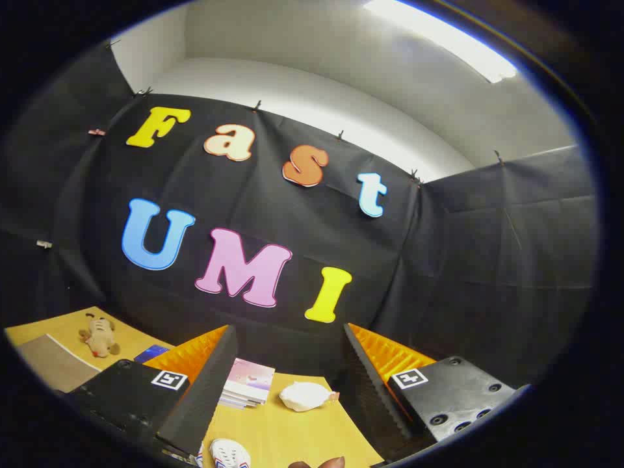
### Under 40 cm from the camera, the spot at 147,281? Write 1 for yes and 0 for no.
0

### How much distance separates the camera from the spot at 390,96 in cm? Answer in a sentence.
The camera is 131.1 cm from the spot at 390,96.

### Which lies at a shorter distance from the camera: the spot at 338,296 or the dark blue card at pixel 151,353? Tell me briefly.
The dark blue card at pixel 151,353, it seems.

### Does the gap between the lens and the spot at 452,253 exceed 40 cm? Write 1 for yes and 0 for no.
1

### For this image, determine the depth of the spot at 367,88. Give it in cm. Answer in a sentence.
I'd say 129.2 cm.

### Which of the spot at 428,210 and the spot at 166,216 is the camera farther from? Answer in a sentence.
That's the spot at 428,210.

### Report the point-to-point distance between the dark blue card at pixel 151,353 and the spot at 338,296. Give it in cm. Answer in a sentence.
That's roughly 85.9 cm.

